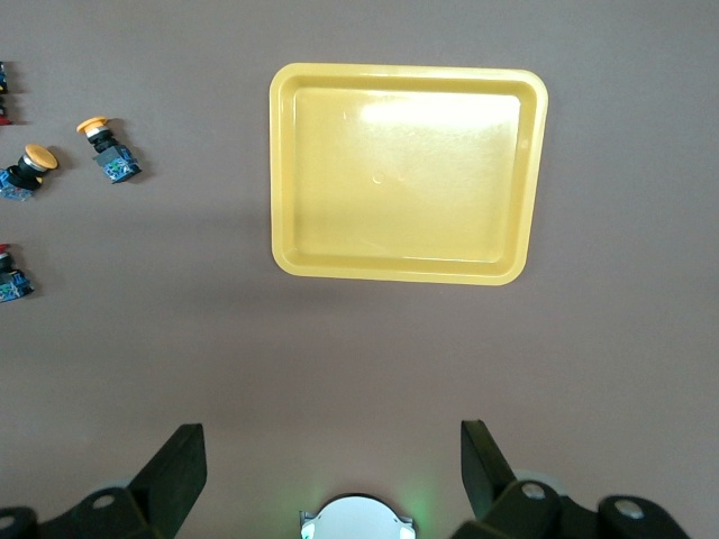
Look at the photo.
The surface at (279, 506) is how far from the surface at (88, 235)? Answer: Measured point to point, the surface at (88, 235) and the surface at (279, 506) are 51.8 cm apart.
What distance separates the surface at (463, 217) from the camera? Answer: Along the camera's viewing axis, the surface at (463, 217) is 57.4 cm out.
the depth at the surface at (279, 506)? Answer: The distance from the camera to the surface at (279, 506) comes out to 71.4 cm.
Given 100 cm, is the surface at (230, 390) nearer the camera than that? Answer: Yes.
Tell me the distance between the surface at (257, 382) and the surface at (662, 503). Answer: The distance of the surface at (257, 382) from the surface at (662, 503) is about 64.9 cm.
